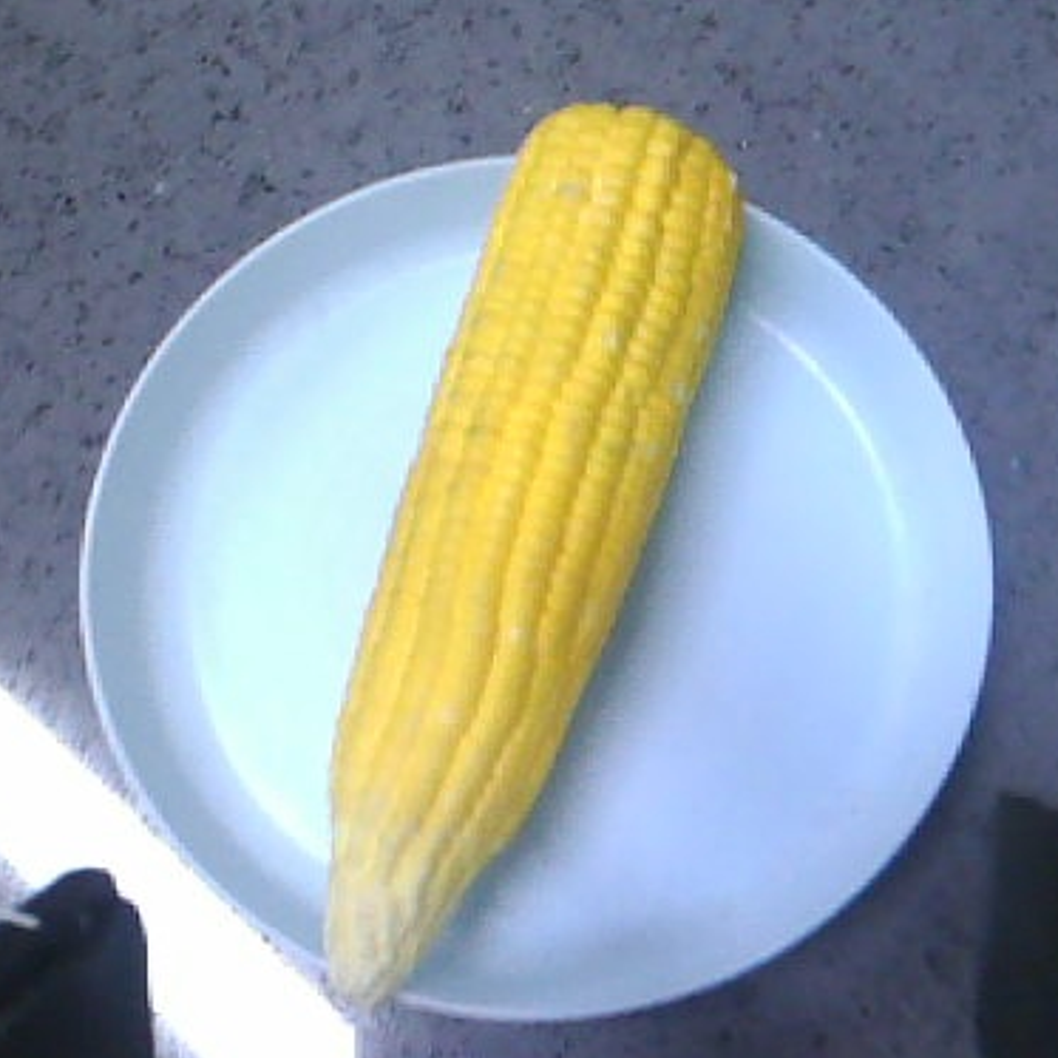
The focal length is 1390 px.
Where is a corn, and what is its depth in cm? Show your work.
Pixel: (602, 282)
Endpoints: (354, 1002), (661, 114)
Apparent size = sqrt((661 - 354)^2 + (1002 - 114)^2) = 940 px
Actual size: about 17.9 cm
Depth = focal length * actual size / apparent size = 1390 * 17.9 / 940 = 26.5 cm
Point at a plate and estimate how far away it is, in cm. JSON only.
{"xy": [778, 702], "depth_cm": 29.4}
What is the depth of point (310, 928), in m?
0.273
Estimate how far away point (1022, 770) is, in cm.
29.5
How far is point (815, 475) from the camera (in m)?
0.306
